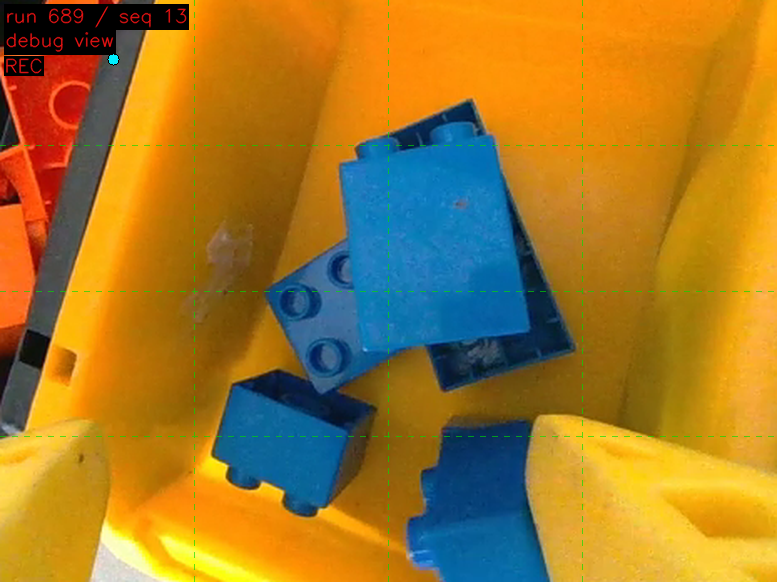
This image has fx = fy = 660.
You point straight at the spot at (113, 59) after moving 4.2 cm to the left and 4.0 cm up.
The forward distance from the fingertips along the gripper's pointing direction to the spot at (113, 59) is 6.7 cm.
